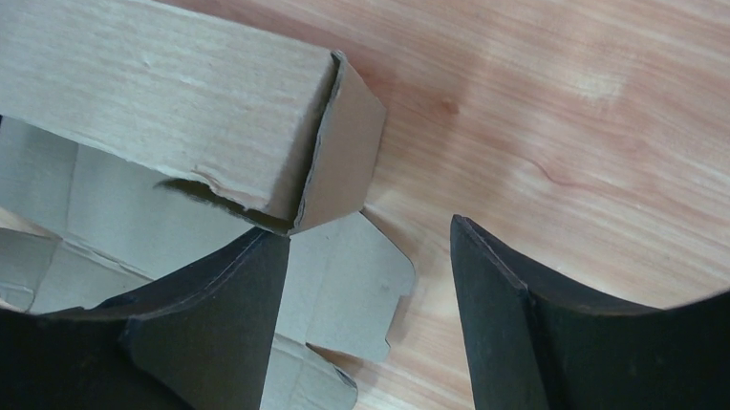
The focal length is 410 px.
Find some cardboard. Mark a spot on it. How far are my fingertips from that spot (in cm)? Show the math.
Where the fingertips would meet: pixel (352, 228), depth ~ 14.9 cm
Cardboard: pixel (236, 108), depth ~ 11.5 cm
Ahead = object depth - fingertip depth = 11.5 - 14.9 = -3.4 cm
Right of the fingertips ~ -3.1 cm
Down from the fingertips ~ -3.8 cm
Total distance = sqrt(ahead**2 + right**2 + down**2) = sqrt((-3.4)**2 + (-3.1)**2 + (-3.8)**2) = 6.0 cm
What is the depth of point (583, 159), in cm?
18.8
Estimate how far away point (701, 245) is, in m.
0.18
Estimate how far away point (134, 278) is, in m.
0.25
